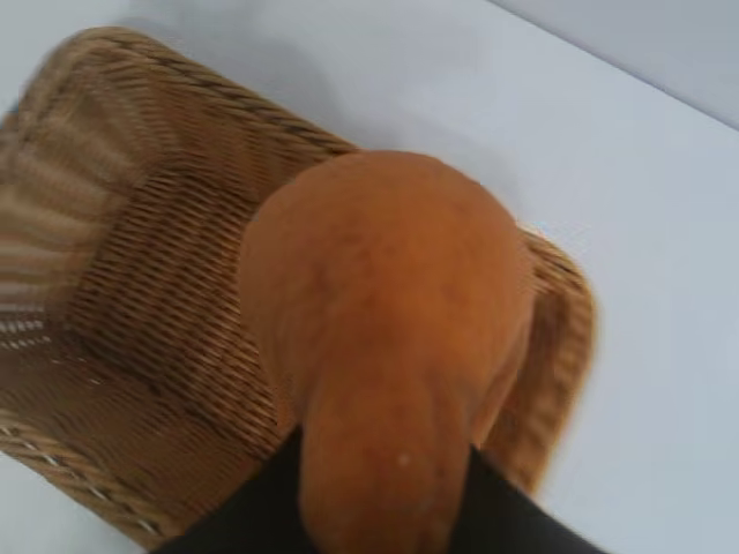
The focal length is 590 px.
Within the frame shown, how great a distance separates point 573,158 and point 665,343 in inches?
3.61

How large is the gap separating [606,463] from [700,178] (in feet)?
0.446

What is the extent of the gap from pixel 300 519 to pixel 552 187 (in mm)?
234

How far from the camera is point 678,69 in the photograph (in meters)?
0.283

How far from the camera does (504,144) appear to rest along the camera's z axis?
11.06 inches

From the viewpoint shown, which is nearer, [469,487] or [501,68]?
[469,487]

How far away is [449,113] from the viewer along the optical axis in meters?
0.286

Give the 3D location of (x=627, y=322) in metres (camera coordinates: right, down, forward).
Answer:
(0.111, 0.026, 0.260)

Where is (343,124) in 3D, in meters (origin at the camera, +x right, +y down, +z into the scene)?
(-0.014, -0.068, 0.288)

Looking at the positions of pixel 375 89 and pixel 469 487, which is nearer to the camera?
pixel 469 487

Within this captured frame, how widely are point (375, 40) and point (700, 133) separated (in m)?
0.161

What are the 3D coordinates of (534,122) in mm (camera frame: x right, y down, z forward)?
(76, -67, 283)

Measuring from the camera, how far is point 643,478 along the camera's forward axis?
9.44 inches

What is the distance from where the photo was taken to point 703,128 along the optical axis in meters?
0.281

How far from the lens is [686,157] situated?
27.7 cm

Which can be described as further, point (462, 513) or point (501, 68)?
point (501, 68)

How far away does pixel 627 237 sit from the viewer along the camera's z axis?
26.9cm

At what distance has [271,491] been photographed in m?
0.077

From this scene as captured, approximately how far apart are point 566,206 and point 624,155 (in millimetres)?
36

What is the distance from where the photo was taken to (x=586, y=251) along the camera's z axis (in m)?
0.268

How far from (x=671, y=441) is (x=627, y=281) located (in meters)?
0.069
